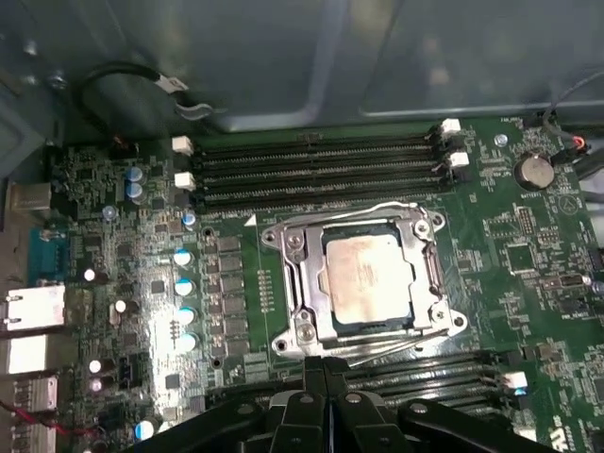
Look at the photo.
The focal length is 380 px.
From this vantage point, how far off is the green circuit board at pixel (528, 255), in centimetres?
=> ~21.1 cm
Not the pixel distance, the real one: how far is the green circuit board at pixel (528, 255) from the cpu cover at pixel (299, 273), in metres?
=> ~0.132 m
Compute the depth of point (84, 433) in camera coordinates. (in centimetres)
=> ~16.5 cm
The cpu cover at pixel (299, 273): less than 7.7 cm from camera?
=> Nope
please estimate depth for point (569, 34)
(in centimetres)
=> ~17.0 cm
